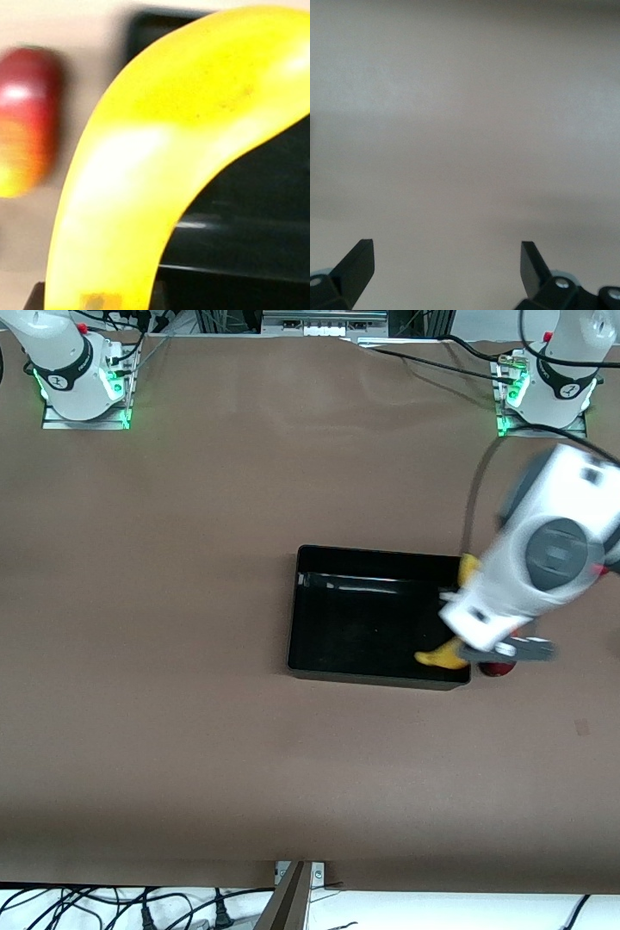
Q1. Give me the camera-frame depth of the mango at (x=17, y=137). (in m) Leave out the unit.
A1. 0.310

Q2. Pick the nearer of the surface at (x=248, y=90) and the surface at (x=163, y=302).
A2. surface at (x=248, y=90)

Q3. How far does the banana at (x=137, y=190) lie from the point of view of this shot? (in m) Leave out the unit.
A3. 0.114

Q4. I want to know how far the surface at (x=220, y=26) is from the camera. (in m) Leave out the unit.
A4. 0.112

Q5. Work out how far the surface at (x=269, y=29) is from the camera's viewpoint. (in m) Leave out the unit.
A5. 0.109

